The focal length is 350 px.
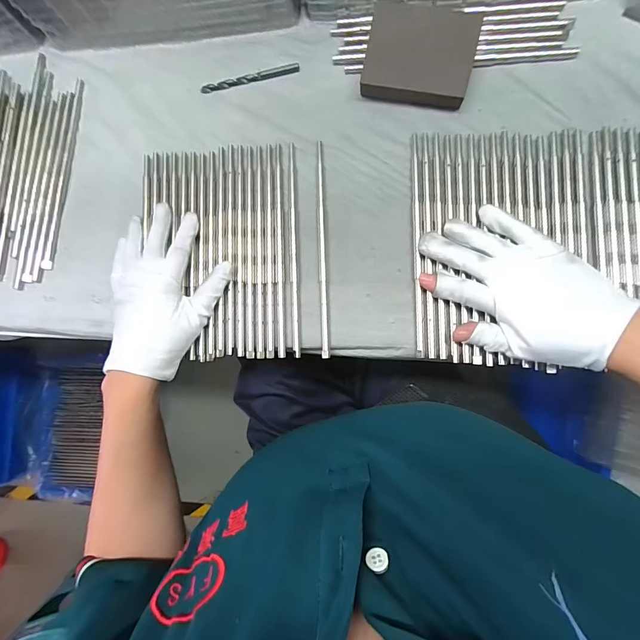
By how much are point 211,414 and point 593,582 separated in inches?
42.97

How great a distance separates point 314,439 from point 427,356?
0.13 m

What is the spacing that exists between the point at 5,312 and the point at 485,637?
0.49 m

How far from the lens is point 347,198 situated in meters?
0.34

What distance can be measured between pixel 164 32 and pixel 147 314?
0.999 ft

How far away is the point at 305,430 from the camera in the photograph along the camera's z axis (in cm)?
26.2

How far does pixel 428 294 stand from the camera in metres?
0.33

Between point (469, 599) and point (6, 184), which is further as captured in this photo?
point (6, 184)

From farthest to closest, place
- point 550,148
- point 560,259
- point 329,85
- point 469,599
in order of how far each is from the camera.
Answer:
point 329,85 > point 550,148 > point 560,259 > point 469,599

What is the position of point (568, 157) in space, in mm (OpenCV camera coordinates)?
(224, -147, 319)

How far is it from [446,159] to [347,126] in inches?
4.05

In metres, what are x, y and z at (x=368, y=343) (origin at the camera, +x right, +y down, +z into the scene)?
(0.045, 0.022, 0.334)

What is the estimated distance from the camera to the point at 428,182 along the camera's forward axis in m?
0.33

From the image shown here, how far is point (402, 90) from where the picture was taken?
33.5 cm

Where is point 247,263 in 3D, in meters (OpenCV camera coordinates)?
(-0.072, -0.056, 0.349)

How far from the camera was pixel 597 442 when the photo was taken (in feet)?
1.87

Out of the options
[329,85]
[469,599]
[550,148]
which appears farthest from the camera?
[329,85]

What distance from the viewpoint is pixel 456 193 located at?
330 millimetres

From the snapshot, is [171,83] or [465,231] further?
[171,83]

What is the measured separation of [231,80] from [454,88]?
0.23 meters

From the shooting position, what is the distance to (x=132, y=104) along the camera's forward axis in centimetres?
38.4

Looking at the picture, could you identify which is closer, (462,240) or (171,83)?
(462,240)

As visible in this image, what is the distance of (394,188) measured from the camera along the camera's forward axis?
13.40 inches
